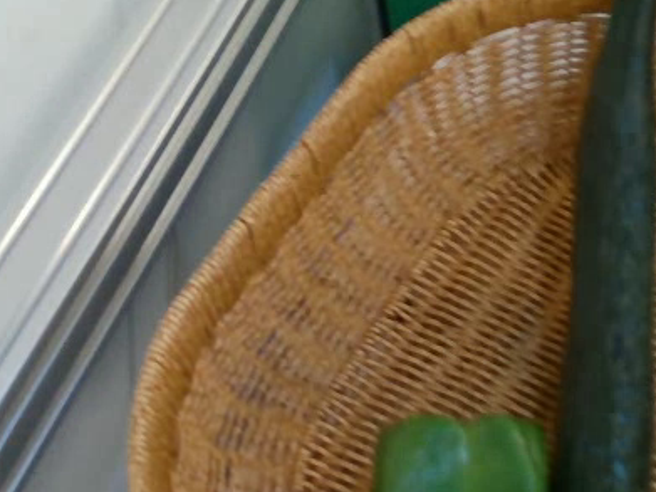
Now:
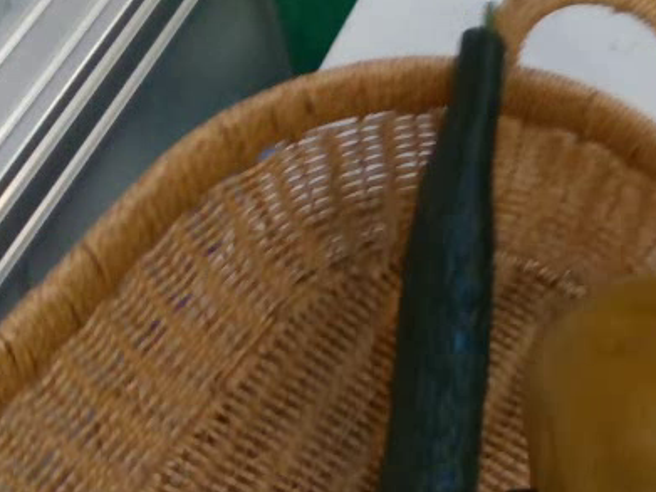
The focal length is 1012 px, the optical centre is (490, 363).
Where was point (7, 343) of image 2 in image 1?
[249, 226]
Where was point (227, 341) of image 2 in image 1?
[408, 237]
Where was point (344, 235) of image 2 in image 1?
[502, 141]
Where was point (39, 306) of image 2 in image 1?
[271, 195]
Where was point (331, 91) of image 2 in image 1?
[501, 0]
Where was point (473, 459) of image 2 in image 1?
[651, 309]
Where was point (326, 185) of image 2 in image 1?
[487, 93]
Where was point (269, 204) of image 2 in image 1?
[439, 111]
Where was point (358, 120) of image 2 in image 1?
[520, 29]
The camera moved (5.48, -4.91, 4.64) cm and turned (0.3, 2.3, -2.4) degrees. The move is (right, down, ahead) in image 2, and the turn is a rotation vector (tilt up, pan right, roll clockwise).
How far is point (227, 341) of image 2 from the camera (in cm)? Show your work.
Match in image 1: (408, 237)
Lens distortion: small
With the camera's turn undone = (408, 237) rotated by (-0.3, -2.3, 2.4) degrees = (372, 238)
Disparity in x = 372 - 227 = 145 px
Pixels from centre = 372 - 490 = -118 px
Depth = (focal length * move right - pixels from centre * move ahead) / disparity = (1012 * 5.48 - (-118) * 4.64) / 145 = (5545.76 - (-547.52)) / 145 = 6093.28 / 145 = 42.0 cm
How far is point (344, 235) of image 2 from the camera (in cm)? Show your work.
Match in image 1: (502, 141)
Lens distortion: small
With the camera's turn undone = (502, 141) rotated by (-0.3, -2.3, 2.4) degrees = (471, 146)
Disparity in x = 471 - 344 = 127 px
Pixels from centre = 471 - 490 = -19 px
Depth = (focal length * move right - pixels from centre * move ahead) / disparity = (1012 * 5.48 - (-19) * 4.64) / 127 = (5545.76 - (-88.16)) / 127 = 5633.92 / 127 = 44.4 cm
